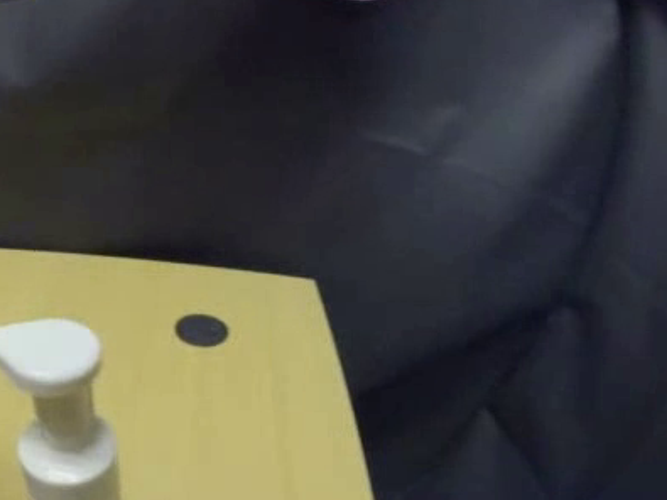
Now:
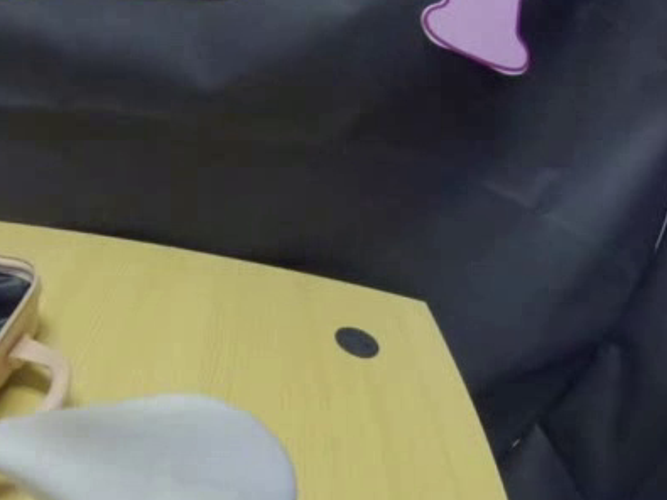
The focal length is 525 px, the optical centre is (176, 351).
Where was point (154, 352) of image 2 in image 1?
out of view
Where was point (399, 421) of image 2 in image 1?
[233, 414]
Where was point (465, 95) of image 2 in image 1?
[321, 41]
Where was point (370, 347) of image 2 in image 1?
[218, 334]
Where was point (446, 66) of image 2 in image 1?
[279, 7]
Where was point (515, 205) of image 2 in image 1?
[402, 157]
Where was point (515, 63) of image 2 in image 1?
out of view
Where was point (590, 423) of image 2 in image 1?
[551, 399]
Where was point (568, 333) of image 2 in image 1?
[507, 300]
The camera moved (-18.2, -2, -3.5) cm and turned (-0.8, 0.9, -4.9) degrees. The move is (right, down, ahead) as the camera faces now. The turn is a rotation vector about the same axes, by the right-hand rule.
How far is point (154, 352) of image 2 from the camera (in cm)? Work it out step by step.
Match in image 1: out of view, so can't triangulate
Estimated depth ≈ 51.6 cm
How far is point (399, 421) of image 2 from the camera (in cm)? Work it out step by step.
Match in image 1: (233, 414)
Lens distortion: too large to triangulate
Estimated depth ≈ 48.0 cm
